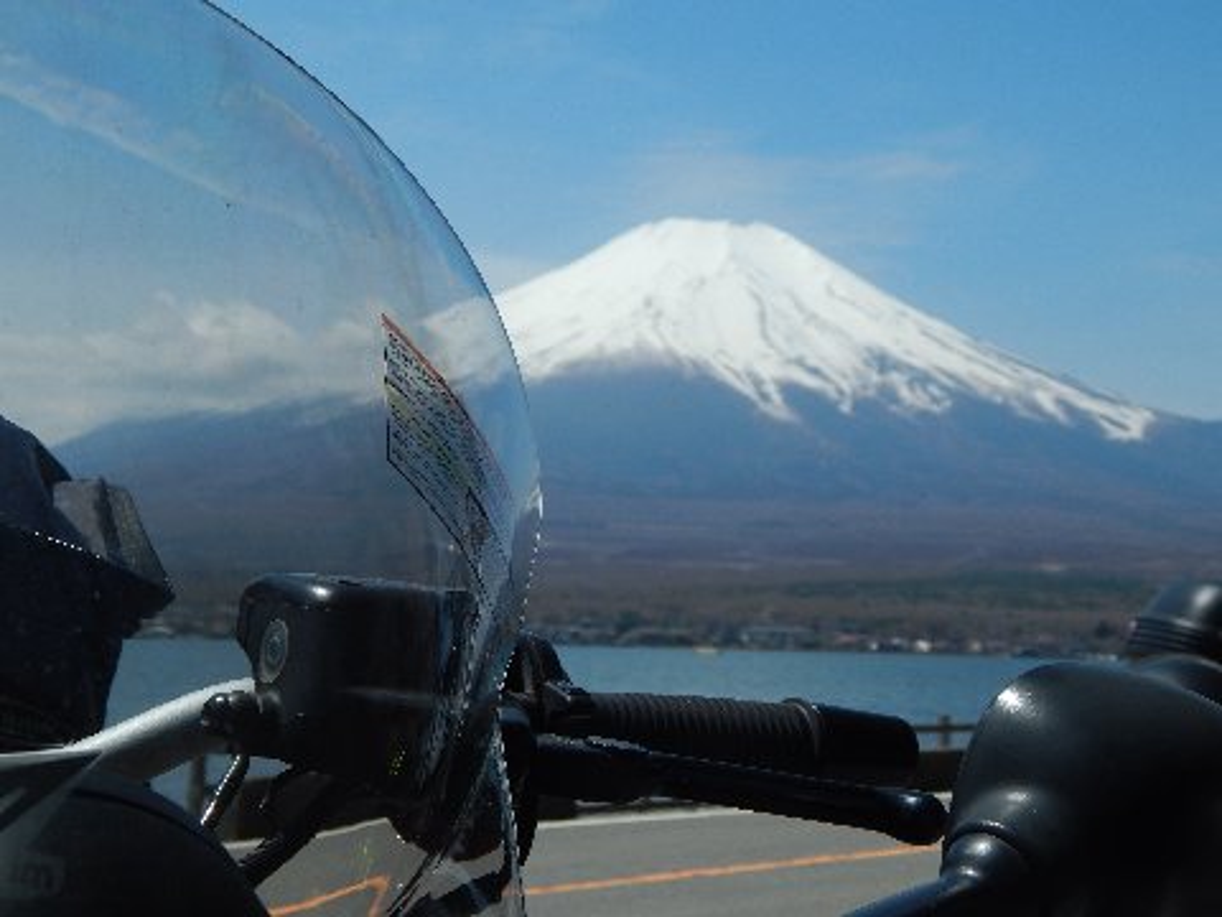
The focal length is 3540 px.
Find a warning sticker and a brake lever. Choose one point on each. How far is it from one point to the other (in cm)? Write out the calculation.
Warning sticker: pixel (446, 459), depth ~ 114.2 cm
Brake lever: pixel (731, 788), depth ~ 120.3 cm
Gap in the image plane ~ 14.6 cm
Depth gap = 120.3 - 114.2 = 6.1 cm
Distance = sqrt(gap in the image plane**2 + depth gap**2) = sqrt(14.6**2 + 6.1**2) = 15.8 cm
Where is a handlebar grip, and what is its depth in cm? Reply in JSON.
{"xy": [752, 734], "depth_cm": 131.5}
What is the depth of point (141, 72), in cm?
107.1
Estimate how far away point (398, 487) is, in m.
1.100
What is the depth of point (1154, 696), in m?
1.146
